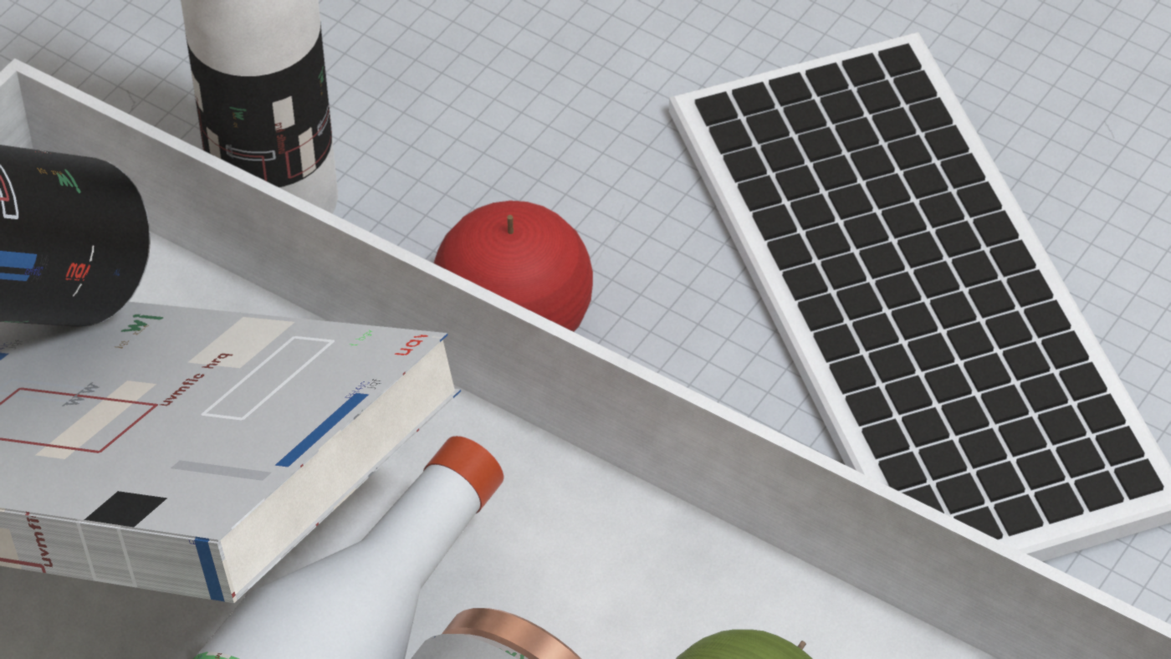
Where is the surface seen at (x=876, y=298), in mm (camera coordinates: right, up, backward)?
(132, 14, -1425)

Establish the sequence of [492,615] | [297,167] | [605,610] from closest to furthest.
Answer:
[492,615] → [605,610] → [297,167]

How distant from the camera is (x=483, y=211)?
55.11 inches

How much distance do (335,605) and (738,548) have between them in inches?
7.72

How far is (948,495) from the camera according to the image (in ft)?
4.448

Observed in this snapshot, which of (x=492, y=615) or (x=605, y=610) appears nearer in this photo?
(x=492, y=615)

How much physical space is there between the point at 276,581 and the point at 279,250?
0.664 feet

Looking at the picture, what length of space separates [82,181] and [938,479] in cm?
38.9

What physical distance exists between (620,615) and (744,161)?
253mm

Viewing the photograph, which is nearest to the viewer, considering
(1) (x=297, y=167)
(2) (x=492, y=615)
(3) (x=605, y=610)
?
(2) (x=492, y=615)

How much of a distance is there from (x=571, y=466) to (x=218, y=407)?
0.604 ft

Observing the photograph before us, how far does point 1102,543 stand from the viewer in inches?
53.45

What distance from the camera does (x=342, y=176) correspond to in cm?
149.6

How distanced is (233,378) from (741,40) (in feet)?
1.237

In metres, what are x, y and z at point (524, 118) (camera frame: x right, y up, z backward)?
(-0.029, 0.102, -1.519)

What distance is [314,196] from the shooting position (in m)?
1.457

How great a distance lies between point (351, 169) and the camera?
1.499 meters

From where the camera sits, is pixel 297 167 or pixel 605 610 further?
pixel 297 167

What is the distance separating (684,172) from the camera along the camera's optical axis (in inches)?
58.90

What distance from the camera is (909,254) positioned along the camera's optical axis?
144.1 cm

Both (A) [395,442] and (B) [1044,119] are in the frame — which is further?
(B) [1044,119]

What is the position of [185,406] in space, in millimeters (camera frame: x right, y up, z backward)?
(-163, -31, -1278)

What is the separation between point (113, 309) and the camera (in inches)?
53.20
